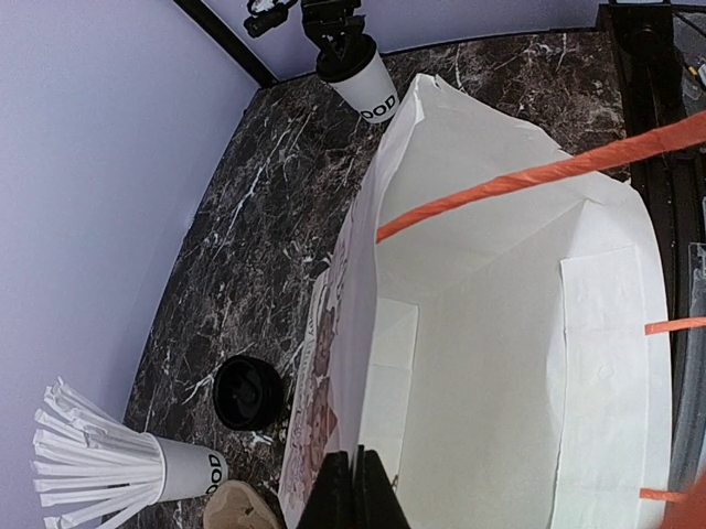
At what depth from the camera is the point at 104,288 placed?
0.585m

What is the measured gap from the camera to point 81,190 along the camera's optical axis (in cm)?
53.3

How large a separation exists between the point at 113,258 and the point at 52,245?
0.395ft

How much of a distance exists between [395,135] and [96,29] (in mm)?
712

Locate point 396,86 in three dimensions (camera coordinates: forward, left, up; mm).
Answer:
(542, -82, 280)

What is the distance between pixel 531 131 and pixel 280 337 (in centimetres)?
39.7

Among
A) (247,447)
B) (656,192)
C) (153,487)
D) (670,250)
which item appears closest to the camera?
(670,250)

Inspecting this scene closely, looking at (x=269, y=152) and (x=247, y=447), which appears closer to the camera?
(x=247, y=447)

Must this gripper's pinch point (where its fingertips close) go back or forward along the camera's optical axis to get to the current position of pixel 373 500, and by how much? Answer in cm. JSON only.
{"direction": "back", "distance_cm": 2.6}

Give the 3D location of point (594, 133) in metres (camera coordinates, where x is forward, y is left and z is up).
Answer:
(0.344, -0.282, 0.149)

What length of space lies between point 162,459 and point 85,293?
36.8cm

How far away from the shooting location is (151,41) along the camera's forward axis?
1.932 ft

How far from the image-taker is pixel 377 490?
7.0 centimetres

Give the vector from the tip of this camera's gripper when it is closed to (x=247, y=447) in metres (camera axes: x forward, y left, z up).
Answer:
(0.333, 0.123, -0.173)

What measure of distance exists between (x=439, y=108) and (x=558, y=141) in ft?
1.088

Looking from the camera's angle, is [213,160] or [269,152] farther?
[213,160]

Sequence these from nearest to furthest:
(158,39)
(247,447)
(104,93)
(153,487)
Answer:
(153,487), (247,447), (104,93), (158,39)

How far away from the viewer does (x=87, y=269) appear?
0.557 metres

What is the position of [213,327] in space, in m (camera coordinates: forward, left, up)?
(0.540, 0.195, -0.093)

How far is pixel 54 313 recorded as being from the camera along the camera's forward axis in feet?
1.668

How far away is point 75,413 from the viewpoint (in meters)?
0.268

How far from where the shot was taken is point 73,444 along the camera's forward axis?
32.2cm

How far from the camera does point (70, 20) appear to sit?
1.466ft

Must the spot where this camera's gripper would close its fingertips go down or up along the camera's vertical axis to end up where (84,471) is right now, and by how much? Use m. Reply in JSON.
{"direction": "down", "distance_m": 0.164}

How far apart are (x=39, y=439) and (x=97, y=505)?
0.116m

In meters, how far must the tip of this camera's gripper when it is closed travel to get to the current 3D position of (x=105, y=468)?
0.350

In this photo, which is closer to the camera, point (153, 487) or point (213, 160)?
point (153, 487)
